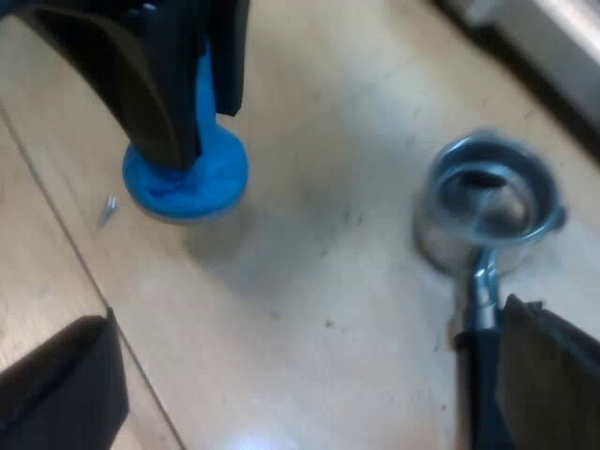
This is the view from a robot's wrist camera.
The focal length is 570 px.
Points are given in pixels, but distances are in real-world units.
The estimated distance from the spot at pixel (263, 131) to the spot at pixel (328, 118) is 4 centimetres.
The estimated distance from the spot at pixel (579, 407) to the spot at pixel (67, 136) is 28 centimetres.
From where the picture was taken, the spot at pixel (67, 136) is about 29 centimetres away.
Along the camera's viewing axis, the spot at pixel (579, 407) is 8 centimetres out.
Between the spot at pixel (127, 38) and the spot at pixel (263, 131), the object deeper in the scene is the spot at pixel (263, 131).
The distance between the camera and the spot at pixel (248, 150) comes out to 30 centimetres.
The image puts the spot at pixel (328, 118) at a depth of 31 centimetres.
